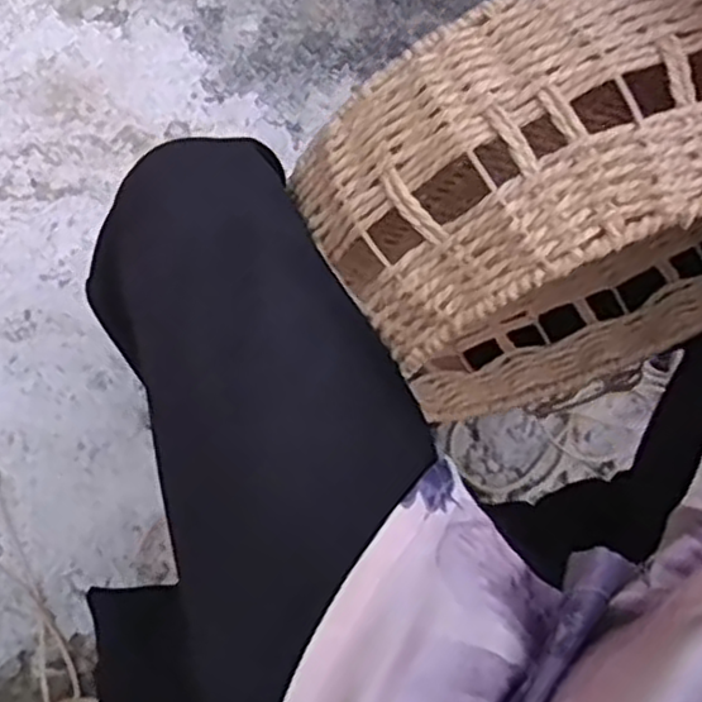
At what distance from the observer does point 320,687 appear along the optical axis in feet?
1.14

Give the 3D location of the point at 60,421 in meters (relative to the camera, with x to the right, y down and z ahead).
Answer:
(-0.299, 0.069, 0.826)

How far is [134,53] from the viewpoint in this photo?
1023mm

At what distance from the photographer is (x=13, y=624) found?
0.76m

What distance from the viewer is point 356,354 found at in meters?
0.40

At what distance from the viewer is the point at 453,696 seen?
34.5 centimetres

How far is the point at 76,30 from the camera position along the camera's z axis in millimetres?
1015

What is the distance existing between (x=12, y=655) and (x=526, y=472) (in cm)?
53.1

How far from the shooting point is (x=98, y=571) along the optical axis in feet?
2.57

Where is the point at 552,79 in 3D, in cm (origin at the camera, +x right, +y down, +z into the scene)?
(8.1, -11.5, 35.0)

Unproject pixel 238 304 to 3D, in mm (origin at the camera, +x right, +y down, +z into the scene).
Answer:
(-53, -23, 374)

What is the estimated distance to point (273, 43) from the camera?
1.08 metres

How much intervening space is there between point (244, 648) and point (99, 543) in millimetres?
438

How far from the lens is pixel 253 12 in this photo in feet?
3.61
